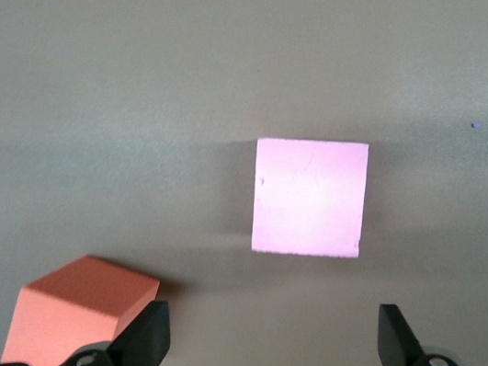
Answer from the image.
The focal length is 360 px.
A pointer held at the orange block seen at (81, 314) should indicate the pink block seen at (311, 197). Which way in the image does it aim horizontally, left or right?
right
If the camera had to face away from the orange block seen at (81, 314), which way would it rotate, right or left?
right
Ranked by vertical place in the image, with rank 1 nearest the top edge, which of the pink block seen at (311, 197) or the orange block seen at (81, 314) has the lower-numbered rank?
the pink block
